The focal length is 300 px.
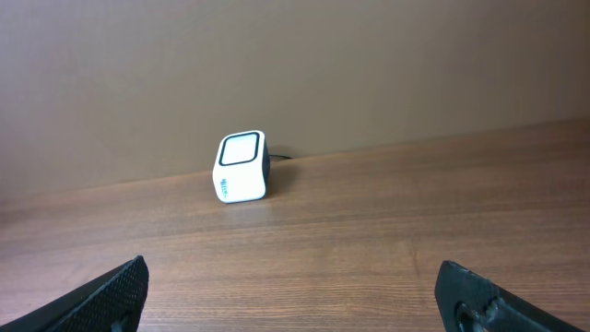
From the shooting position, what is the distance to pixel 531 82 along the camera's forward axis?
0.522 metres

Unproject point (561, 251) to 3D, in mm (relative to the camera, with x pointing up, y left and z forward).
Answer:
(-87, -270, 297)

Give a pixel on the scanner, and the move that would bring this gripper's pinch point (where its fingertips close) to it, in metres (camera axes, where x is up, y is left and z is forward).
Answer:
(241,168), offset (0.029, 0.085, 0.406)

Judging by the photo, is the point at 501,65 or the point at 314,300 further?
the point at 501,65

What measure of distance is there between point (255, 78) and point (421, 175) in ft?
1.140

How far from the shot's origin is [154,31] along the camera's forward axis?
55.8cm

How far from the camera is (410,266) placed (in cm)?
32.0

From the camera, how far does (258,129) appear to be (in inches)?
24.67

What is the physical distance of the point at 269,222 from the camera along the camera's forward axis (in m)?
0.450

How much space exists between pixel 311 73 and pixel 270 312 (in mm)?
415

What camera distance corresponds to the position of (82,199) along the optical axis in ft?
2.262

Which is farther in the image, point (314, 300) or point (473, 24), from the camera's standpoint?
point (473, 24)

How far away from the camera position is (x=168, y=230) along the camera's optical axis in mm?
489

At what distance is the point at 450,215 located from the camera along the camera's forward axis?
0.379m

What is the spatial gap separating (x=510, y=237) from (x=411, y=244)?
104 mm

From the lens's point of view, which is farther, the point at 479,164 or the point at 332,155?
the point at 332,155

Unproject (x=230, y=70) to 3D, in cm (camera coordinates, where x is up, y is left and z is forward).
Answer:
(18.2, 12.0, 57.6)

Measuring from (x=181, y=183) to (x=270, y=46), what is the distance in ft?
1.127
